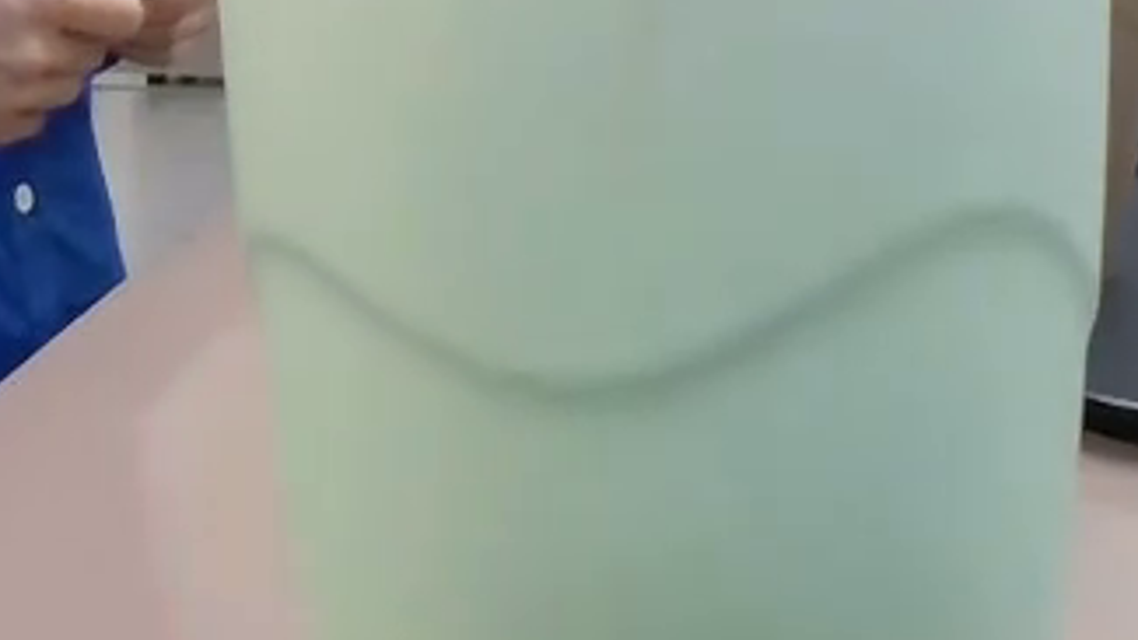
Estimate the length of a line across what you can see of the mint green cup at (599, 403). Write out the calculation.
True span ≈ 5.3 cm
Edge pixels: (279, 413), (1081, 389)
Span in pixels = √((1081 − 279)² + (413 − 389)²) = 802 px
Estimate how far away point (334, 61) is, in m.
0.067
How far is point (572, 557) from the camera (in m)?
0.071
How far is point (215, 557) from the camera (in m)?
0.267
